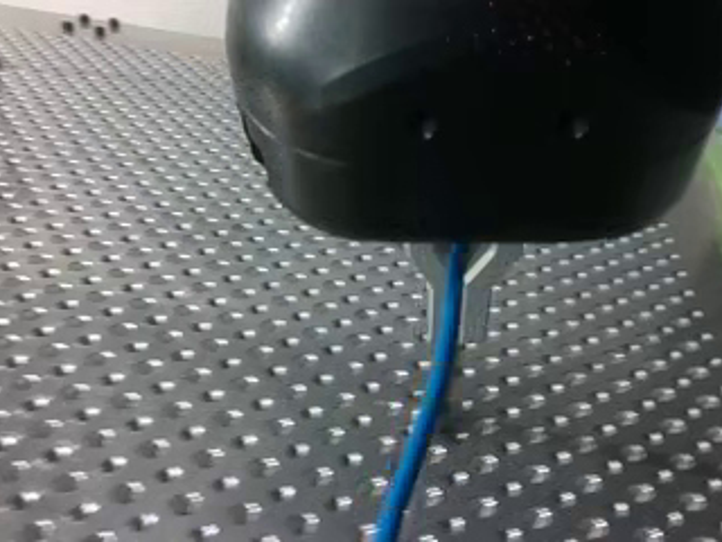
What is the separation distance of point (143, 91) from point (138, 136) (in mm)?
87

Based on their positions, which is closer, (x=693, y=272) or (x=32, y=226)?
(x=32, y=226)

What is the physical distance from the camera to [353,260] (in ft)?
1.208

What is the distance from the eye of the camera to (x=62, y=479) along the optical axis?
9.30 inches

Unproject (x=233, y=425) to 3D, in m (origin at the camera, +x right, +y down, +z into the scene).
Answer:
(-0.048, 0.059, 0.263)

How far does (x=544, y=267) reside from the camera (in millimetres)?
382

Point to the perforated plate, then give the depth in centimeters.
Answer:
[125, 339], 29.9 centimeters

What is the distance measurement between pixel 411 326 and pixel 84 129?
281 mm

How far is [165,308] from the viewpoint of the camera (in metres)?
0.319

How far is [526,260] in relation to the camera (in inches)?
15.18

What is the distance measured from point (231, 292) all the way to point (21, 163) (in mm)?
183

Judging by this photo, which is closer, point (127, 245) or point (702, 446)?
point (702, 446)

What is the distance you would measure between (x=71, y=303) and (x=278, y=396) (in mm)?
111

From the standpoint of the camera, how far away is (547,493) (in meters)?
0.246

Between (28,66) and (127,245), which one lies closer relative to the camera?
(127,245)

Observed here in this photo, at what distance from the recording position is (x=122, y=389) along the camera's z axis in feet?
0.900

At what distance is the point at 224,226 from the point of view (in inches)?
15.16

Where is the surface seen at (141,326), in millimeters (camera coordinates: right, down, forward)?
(-96, 24, 307)

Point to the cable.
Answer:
(432, 407)
